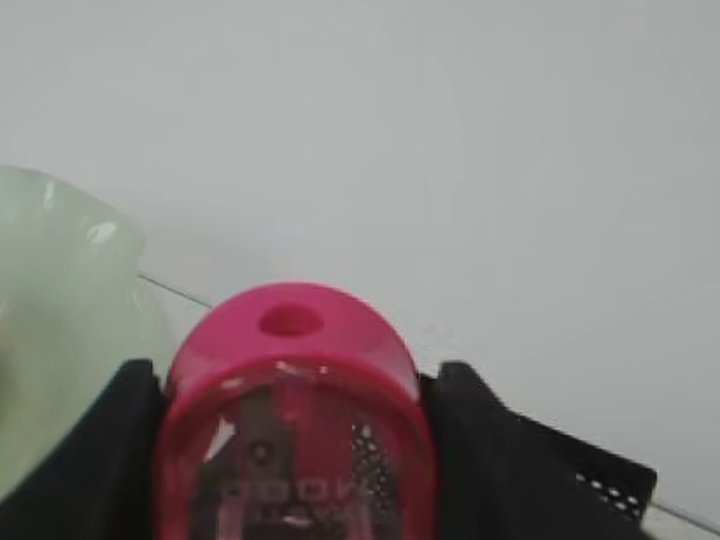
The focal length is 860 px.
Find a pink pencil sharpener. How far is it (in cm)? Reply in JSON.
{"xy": [293, 446], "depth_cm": 10.1}
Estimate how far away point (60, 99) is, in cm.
51.9
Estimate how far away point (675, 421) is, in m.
0.304
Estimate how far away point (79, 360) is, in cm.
31.4
